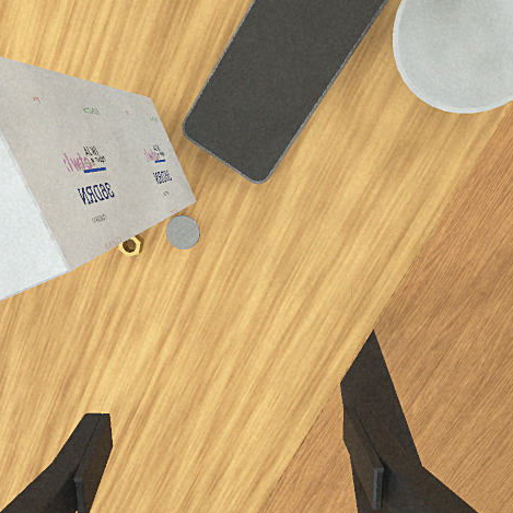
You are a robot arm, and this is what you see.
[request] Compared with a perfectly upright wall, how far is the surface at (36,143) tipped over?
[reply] 0 deg
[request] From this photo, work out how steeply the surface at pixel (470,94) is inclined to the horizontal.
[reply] 50 deg
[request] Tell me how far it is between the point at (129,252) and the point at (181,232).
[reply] 4.2 cm
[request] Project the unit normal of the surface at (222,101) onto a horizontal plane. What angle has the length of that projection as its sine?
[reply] 0 deg
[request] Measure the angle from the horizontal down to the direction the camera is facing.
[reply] 75 deg
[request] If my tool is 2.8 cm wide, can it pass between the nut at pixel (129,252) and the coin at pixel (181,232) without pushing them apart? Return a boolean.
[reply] false
